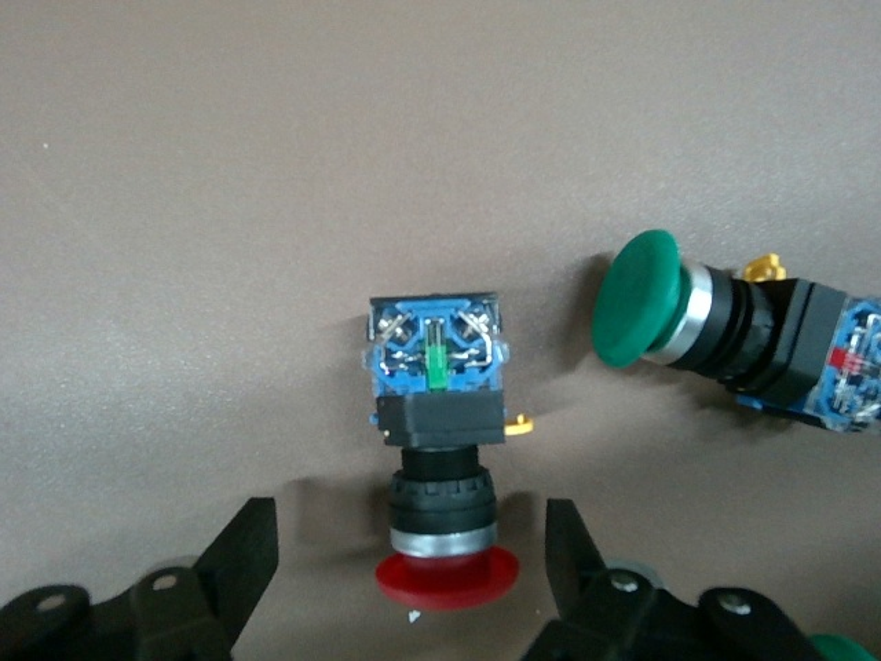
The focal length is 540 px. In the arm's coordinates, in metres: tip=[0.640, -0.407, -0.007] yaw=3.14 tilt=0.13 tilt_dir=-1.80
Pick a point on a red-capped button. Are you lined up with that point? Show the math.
Red-capped button: at (438, 470)
Where the gripper would land: (411, 538)
Offset right in the image ≈ 0.009 m
Offset up in the image ≈ 0.026 m
Image right, in the arm's axes = (cos(yaw), sin(yaw)) = (cos(3.14), sin(3.14)) = (-1.000, 0.002)
Image up, in the arm's axes = (-sin(yaw), cos(yaw)) = (-0.002, -1.000)
Move = offset right × image right + offset up × image up = 0.009 × (-1.000, 0.002) + 0.026 × (-0.002, -1.000) = (-0.009, -0.026) m
Goal = tip + move = (0.640, -0.407) + (-0.009, -0.026) = (0.631, -0.433) m
Length of the move = √((-0.009)² + (-0.026)²) = 0.028 m
Lined up (within 0.02 m)? 0.028 ≥ 0.02, so no
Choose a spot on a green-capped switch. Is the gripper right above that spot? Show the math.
Green-capped switch: at (716, 324)
Where the gripper would land: (411, 538)
Offset right in the image ≈ 0.079 m
Offset up in the image ≈ 0.062 m
Image right, in the arm's axes = (cos(yaw), sin(yaw)) = (cos(3.14), sin(3.14)) = (-1.000, 0.002)
Image up, in the arm's axes = (-sin(yaw), cos(yaw)) = (-0.002, -1.000)
Move = offset right × image right + offset up × image up = 0.079 × (-1.000, 0.002) + 0.062 × (-0.002, -1.000) = (-0.079, -0.062) m
Goal = tip + move = (0.640, -0.407) + (-0.079, -0.062) = (0.561, -0.469) m
Length of the move = √((-0.079)² + (-0.062)²) = 0.100 m
Lined up (within 0.02 m)? 0.100 ≥ 0.02, so no
